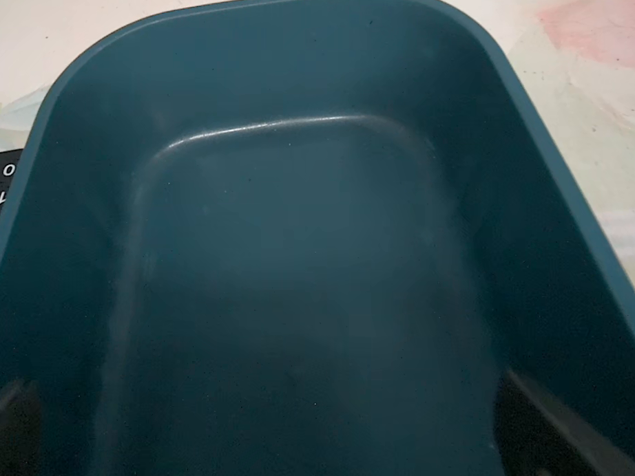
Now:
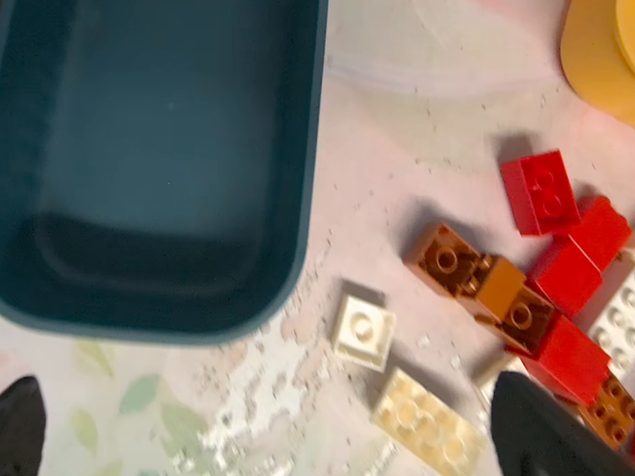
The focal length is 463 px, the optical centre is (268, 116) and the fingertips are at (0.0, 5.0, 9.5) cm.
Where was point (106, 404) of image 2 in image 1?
out of view
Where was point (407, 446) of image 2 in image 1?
out of view
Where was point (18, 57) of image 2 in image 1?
[17, 354]
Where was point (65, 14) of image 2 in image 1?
[107, 271]
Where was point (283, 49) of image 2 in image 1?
[459, 232]
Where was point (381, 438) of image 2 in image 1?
out of view
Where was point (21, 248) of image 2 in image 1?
out of view
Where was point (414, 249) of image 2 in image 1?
out of view
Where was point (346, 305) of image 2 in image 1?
out of view
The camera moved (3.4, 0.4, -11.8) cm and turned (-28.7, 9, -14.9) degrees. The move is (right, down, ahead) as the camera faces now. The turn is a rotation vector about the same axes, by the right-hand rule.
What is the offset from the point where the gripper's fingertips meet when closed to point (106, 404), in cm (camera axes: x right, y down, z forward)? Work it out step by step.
Same point in image 1: out of view, so can't triangulate
Depth by eye: about 26.2 cm
Right of the camera: about -9.1 cm
Down from the camera: about 15.2 cm
From the fingertips = (right, down, depth) - fingertips = (-9.1, 15.2, 26.2) - (0.0, 5.0, 9.5) = (-9.1, 10.2, 16.7) cm
Would closing now pinch that exact spot? no
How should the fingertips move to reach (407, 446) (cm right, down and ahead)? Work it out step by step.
Same point in image 1: out of view, so can't triangulate
Depth by eye: about 26.6 cm
Right of the camera: about 8.0 cm
Down from the camera: about 17.7 cm
From the fingertips = (right, down, depth) - fingertips = (8.0, 17.7, 26.6) - (0.0, 5.0, 9.5) = (8.0, 12.7, 17.1) cm
Would closing now pinch that exact spot? no
